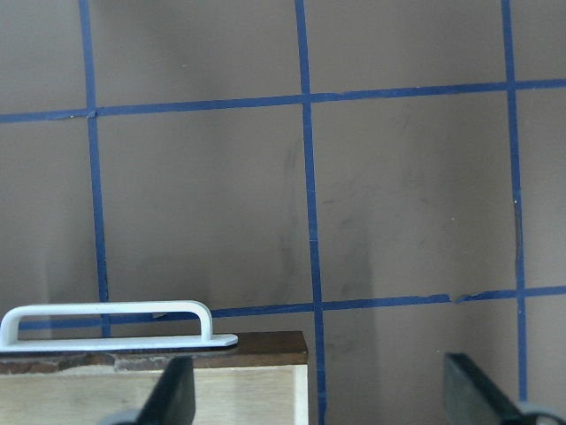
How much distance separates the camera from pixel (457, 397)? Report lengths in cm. 13.3
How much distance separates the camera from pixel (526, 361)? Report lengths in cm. 48.3
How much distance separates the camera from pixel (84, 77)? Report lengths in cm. 46.2
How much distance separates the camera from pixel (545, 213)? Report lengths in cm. 47.9
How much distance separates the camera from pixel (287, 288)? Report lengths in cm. 47.4
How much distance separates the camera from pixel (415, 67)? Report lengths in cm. 47.1
